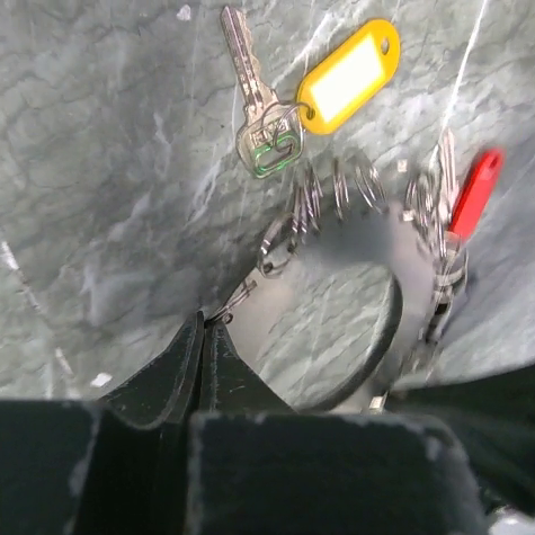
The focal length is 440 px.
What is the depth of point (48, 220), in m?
0.13
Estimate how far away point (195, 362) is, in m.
0.10
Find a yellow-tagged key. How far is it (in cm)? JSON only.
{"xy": [358, 68], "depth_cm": 15.4}
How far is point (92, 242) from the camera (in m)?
0.14
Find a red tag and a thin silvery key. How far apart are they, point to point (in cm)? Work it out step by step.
Red tag: at (483, 175), depth ~ 21.0 cm
Thin silvery key: at (266, 115), depth ~ 14.7 cm
Difference across the image ~ 11.1 cm
Depth difference = 21.0 - 14.7 = 6.3 cm
Straight-line distance = sqrt(difference across the image**2 + depth difference**2) = sqrt(11.1**2 + 6.3**2) = 12.8 cm
